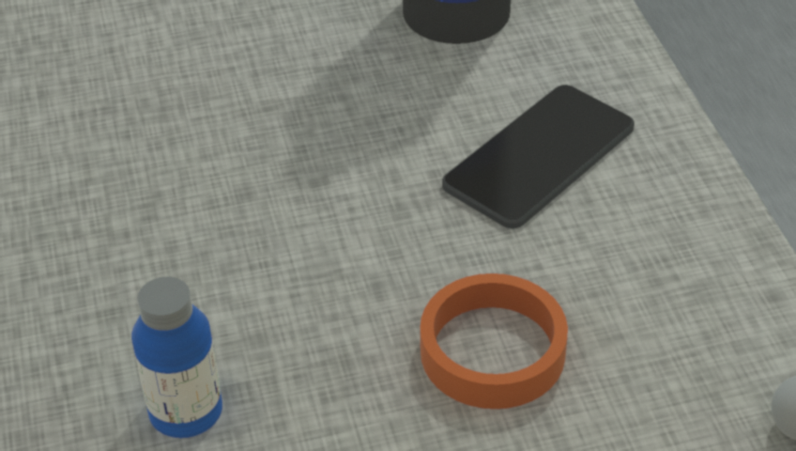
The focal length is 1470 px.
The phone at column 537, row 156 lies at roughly 106.2 centimetres from the camera.
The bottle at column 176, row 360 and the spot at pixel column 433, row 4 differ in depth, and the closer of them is the bottle at column 176, row 360.
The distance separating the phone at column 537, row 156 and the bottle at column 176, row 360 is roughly 33.7 centimetres.
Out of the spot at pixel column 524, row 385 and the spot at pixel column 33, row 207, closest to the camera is the spot at pixel column 524, row 385.
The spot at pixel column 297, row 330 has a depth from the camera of 95.9 centimetres.
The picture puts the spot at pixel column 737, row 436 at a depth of 89.2 centimetres.
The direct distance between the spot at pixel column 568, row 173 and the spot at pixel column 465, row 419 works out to 22.7 centimetres.
